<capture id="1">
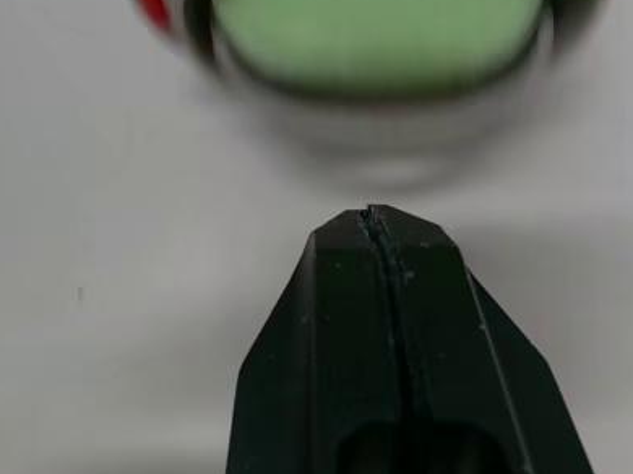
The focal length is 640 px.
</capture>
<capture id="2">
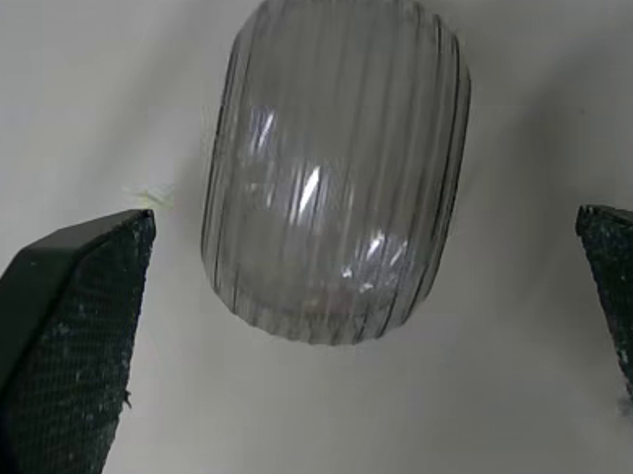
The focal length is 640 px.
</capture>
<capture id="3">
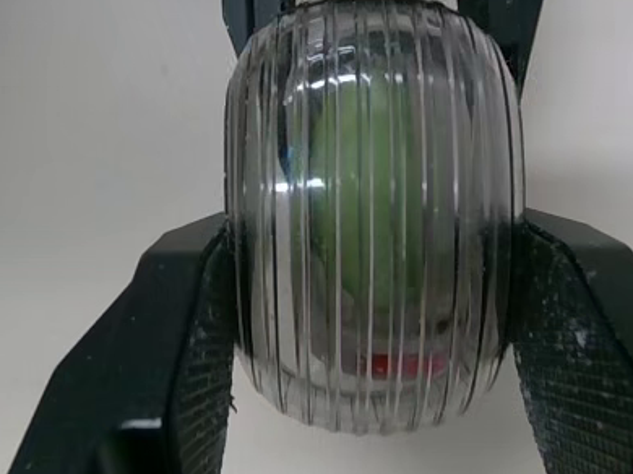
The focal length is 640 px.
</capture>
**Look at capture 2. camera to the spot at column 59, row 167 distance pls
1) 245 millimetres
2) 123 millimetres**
2

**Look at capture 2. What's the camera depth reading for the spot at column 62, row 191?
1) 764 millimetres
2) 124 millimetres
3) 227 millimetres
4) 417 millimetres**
2

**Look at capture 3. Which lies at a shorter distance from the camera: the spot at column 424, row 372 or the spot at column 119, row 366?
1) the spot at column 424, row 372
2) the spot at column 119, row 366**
2

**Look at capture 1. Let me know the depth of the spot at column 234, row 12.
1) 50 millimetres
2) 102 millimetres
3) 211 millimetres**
2

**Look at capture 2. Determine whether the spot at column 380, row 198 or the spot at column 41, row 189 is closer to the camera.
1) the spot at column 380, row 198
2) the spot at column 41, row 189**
1

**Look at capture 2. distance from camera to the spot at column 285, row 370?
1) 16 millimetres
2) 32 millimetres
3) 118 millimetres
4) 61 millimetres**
3

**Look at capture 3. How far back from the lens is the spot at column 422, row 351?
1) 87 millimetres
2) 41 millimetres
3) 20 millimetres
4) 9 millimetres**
1

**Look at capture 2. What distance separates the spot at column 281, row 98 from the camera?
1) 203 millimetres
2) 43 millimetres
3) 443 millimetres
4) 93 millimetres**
4

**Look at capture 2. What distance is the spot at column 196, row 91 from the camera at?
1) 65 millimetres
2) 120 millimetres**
2

